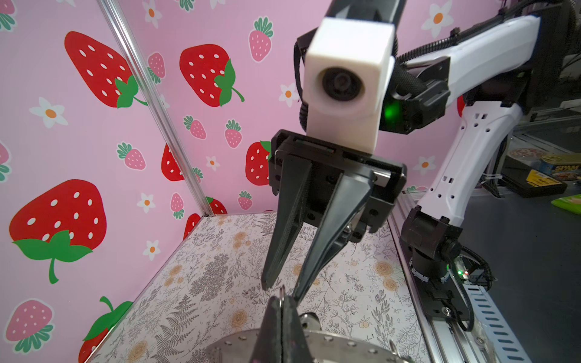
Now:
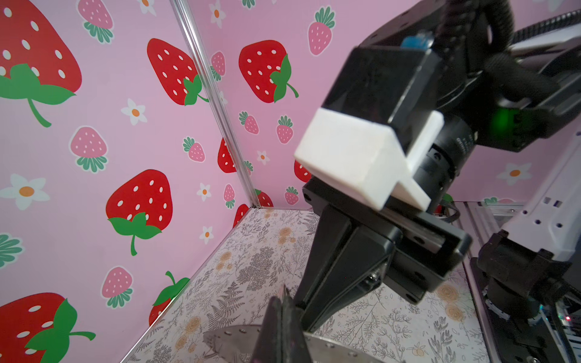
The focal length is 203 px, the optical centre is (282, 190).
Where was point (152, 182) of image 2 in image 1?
[77, 194]
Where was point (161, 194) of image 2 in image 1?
[90, 207]
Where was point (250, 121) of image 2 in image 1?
[196, 126]
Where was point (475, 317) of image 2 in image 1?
[405, 285]
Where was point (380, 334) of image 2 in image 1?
[332, 316]
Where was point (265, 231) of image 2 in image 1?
[219, 238]
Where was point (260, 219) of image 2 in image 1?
[214, 227]
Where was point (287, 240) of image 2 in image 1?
[243, 244]
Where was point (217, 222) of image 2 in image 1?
[164, 235]
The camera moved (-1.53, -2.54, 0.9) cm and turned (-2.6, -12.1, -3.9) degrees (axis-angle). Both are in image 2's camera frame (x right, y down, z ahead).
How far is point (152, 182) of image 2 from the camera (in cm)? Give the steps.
Same point in image 1: (77, 194)
Lens distortion: small
Corrected for the turn = (77, 194) rotated by (2.6, 12.1, 3.9) degrees = (149, 174)
Disparity in y = 174 − 182 = -8 px, too small to triangulate
Depth ≈ 59.7 cm
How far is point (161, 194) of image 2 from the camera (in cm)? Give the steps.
Same point in image 1: (90, 207)
Lens distortion: small
Corrected for the turn = (90, 207) rotated by (2.6, 12.1, 3.9) degrees = (158, 186)
Disparity in y = 186 − 194 = -8 px, too small to triangulate
Depth ≈ 62.0 cm
